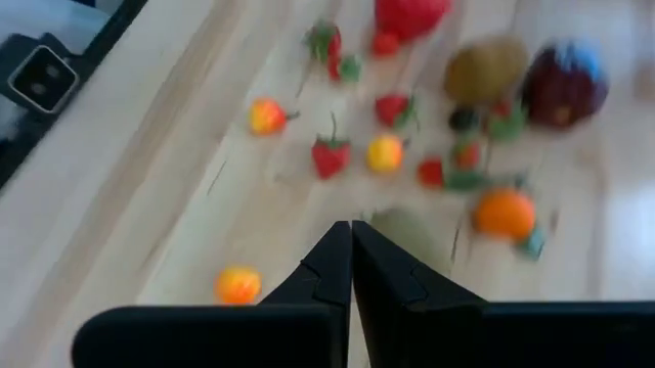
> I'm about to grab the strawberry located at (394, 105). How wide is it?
~35mm
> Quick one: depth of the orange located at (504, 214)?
~259mm
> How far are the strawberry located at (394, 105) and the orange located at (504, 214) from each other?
~126mm
